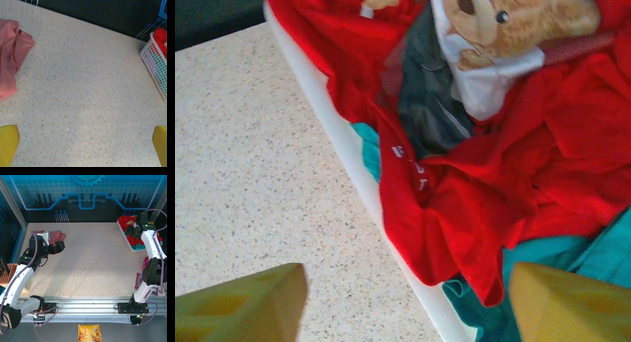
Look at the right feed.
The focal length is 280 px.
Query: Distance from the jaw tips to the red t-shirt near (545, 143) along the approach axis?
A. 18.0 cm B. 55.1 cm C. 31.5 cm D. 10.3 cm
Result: D.
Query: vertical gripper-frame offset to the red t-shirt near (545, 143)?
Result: 1.0 cm up
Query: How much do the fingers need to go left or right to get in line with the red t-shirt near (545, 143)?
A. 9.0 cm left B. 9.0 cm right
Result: B.
